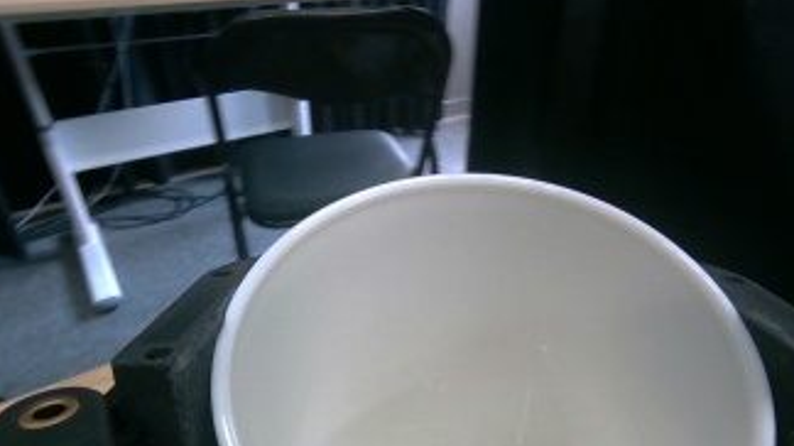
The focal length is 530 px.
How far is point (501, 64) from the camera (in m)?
1.32
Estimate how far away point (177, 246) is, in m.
1.66
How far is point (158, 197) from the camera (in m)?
1.91
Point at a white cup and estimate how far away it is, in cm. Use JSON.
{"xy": [493, 385], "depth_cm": 11.1}
